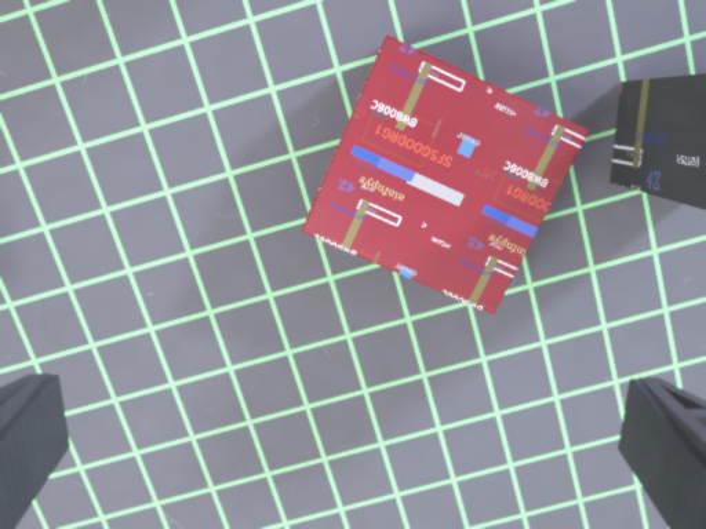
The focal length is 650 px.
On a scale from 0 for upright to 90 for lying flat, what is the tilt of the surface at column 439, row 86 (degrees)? ~90°.
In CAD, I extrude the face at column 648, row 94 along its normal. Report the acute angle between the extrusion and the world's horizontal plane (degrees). ~0°.
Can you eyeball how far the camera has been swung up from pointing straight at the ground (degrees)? ~13°.
